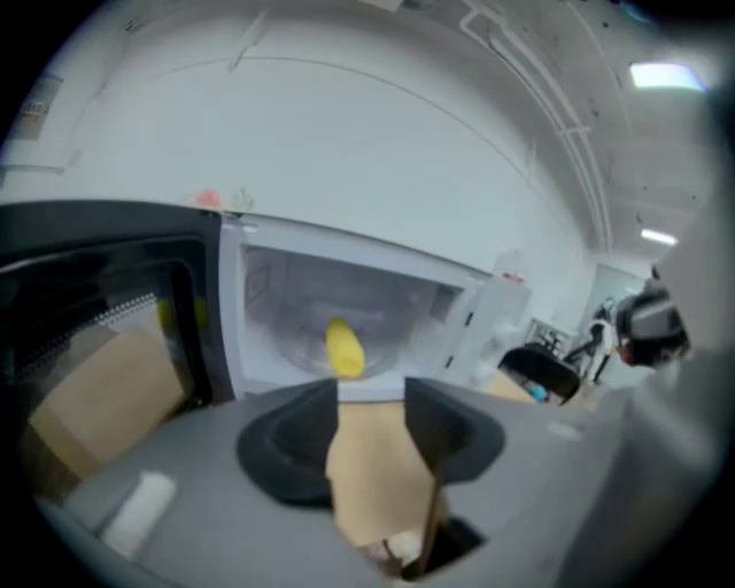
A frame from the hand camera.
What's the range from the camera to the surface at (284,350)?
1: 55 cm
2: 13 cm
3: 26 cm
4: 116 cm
3
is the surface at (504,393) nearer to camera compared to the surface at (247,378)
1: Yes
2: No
2
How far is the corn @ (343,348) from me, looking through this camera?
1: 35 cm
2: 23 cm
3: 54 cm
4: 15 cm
2
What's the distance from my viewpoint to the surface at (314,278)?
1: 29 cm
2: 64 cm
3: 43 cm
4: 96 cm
3
